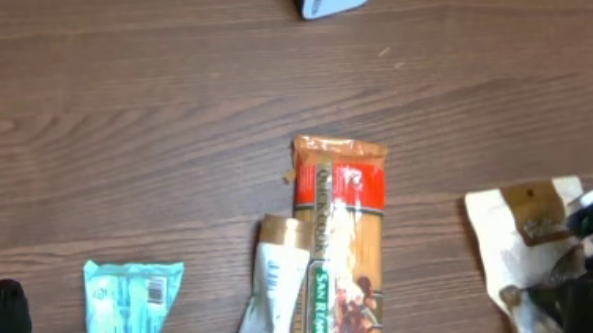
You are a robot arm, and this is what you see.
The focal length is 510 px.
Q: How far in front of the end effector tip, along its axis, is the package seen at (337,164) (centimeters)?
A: 36.7
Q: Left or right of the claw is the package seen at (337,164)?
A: right
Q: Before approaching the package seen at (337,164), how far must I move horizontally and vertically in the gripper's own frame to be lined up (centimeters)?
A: 4.8 to the right / 18.1 down
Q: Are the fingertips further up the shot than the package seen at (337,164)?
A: no
